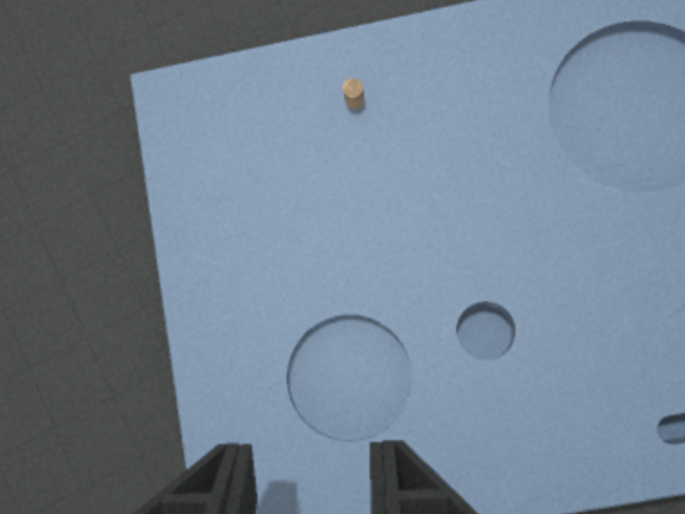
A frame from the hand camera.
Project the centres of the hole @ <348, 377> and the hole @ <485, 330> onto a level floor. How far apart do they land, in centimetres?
3.4
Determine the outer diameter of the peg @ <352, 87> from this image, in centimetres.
0.5
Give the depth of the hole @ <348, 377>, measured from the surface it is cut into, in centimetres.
0.4
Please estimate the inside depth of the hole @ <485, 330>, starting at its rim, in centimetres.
0.7
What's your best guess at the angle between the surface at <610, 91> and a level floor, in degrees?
0
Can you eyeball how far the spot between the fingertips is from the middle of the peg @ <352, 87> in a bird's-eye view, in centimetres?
8.6
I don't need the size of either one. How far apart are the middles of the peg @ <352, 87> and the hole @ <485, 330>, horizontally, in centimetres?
6.5
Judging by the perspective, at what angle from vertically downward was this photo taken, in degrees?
11
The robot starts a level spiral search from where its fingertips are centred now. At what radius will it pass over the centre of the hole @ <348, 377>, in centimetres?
1.8
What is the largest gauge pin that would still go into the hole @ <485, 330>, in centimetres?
1.4
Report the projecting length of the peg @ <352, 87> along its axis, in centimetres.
0.7
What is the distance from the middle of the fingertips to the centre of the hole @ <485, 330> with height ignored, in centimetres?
4.6
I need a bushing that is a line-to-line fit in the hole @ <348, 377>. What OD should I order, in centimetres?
2.9
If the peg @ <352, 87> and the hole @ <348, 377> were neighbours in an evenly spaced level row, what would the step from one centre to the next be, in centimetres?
6.8
